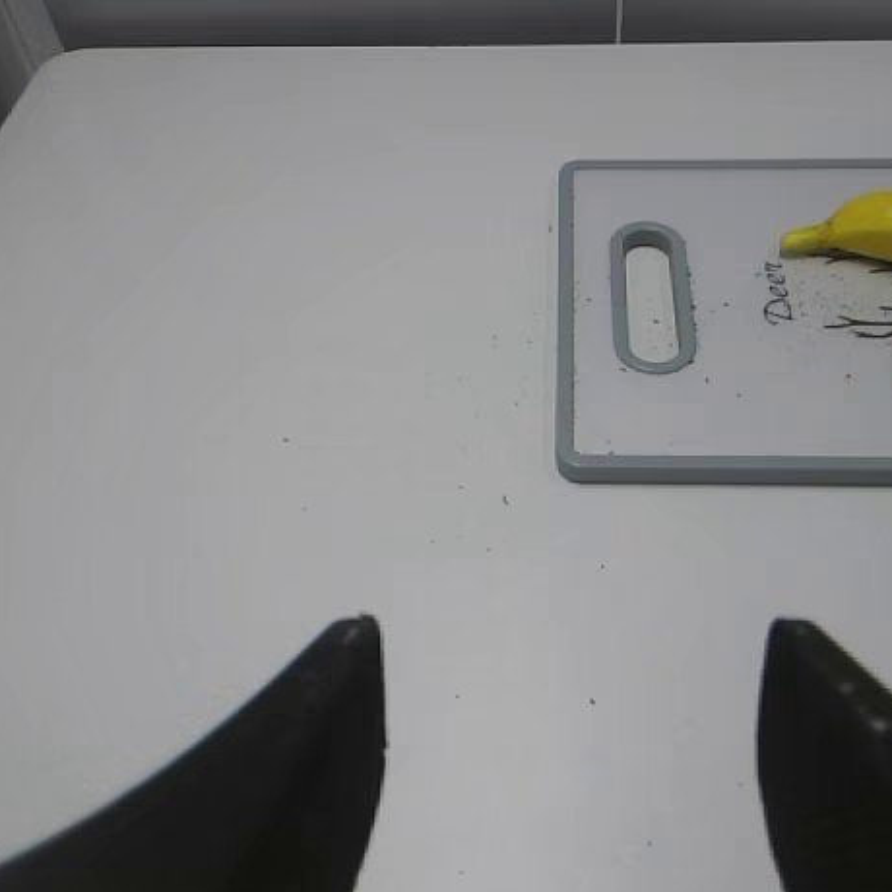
left or right to line up w/ the board at (x=704, y=417)? Answer: right
How far does the arm still need to advance before the fingertips are even with the board at (x=704, y=417), in inches? No need to be exact. Digits only. Answer: 12
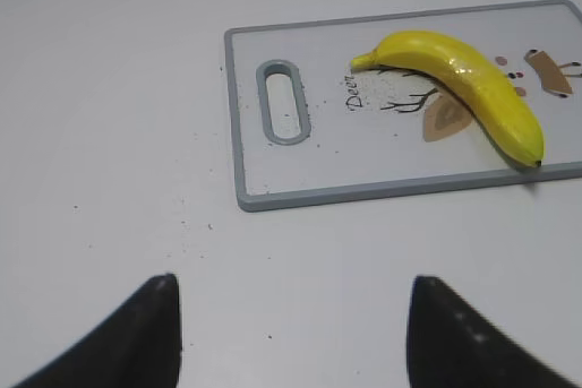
left or right to line up w/ the cutting board at (x=394, y=181)? Answer: right
How far does the arm still need to advance before the fingertips are even with the slot handle at (x=283, y=102), in inches? No need to be exact. Digits only. Answer: 15
